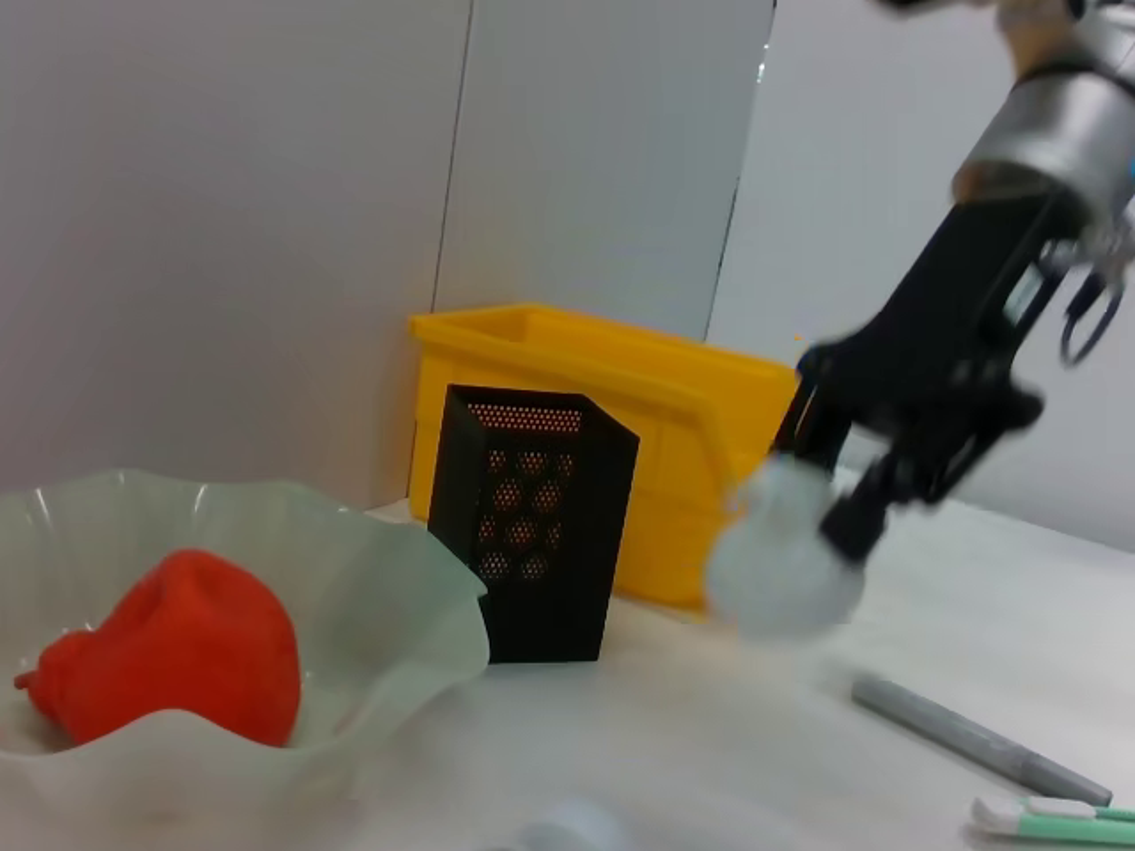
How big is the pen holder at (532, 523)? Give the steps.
True size ≈ 13.2 cm
Opposite edges: (506, 662), (546, 392)
Size in pixels = sqrt((546 - 506)^2 + (662 - 392)^2) = 273 px
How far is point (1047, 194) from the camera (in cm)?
38.1
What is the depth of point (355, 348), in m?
0.595
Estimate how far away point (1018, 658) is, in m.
0.586
